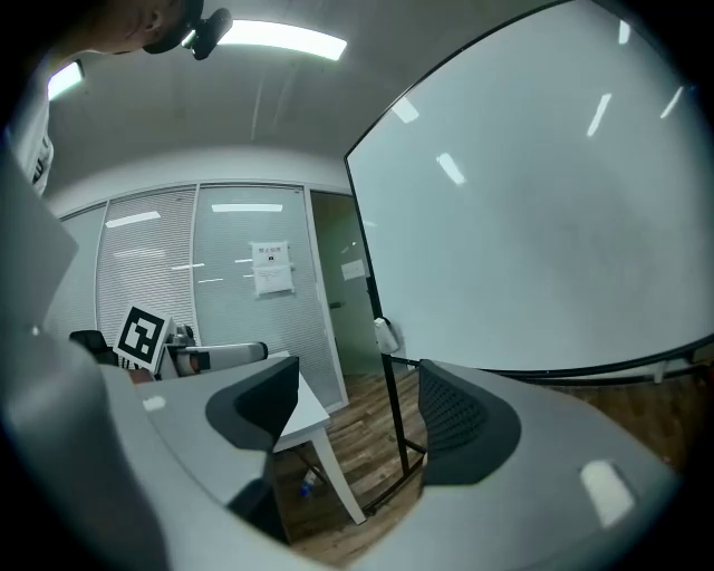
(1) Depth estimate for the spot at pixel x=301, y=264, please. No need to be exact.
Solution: 1.55 m
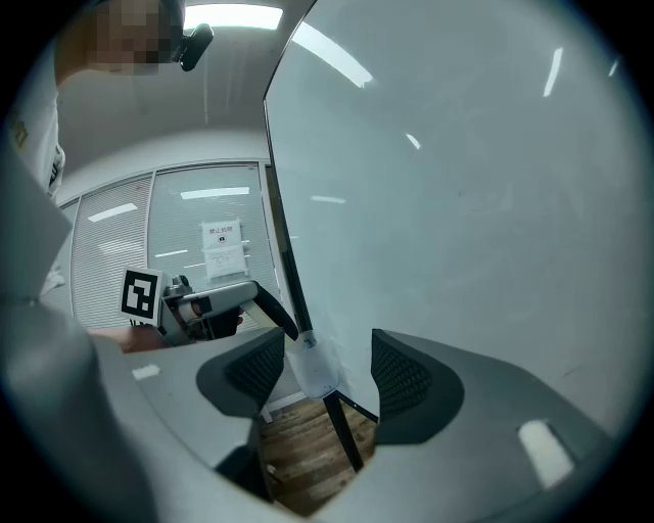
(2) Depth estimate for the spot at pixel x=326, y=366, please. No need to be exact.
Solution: 0.21 m
